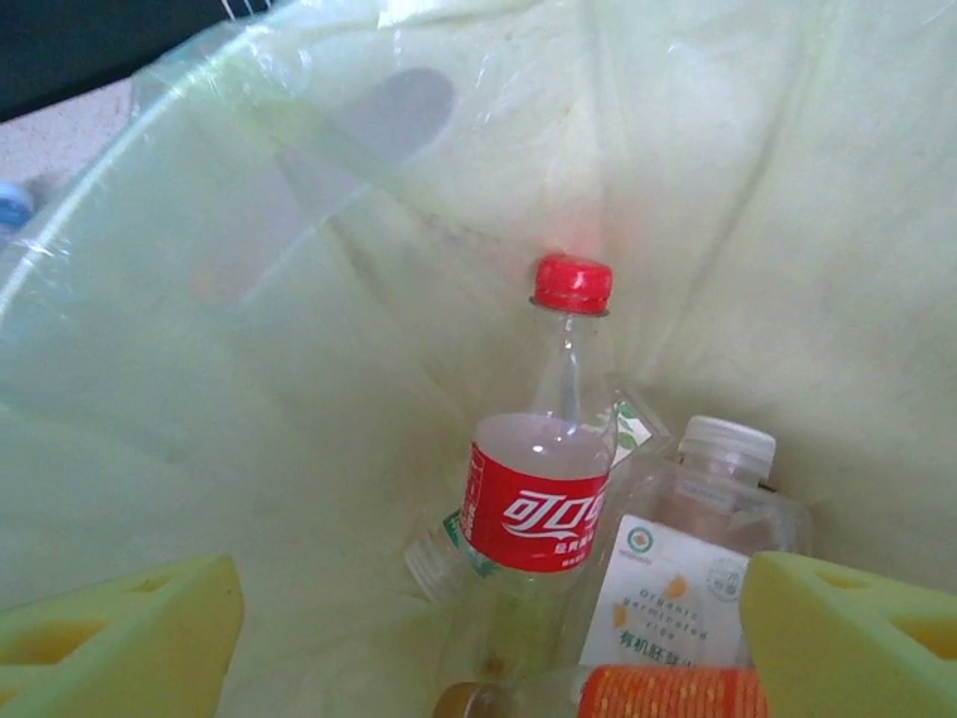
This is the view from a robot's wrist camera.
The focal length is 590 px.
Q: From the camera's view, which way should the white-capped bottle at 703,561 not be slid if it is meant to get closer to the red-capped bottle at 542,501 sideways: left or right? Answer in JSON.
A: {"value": "right"}
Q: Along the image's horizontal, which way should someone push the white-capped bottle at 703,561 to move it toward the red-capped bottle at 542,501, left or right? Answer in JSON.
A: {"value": "left"}
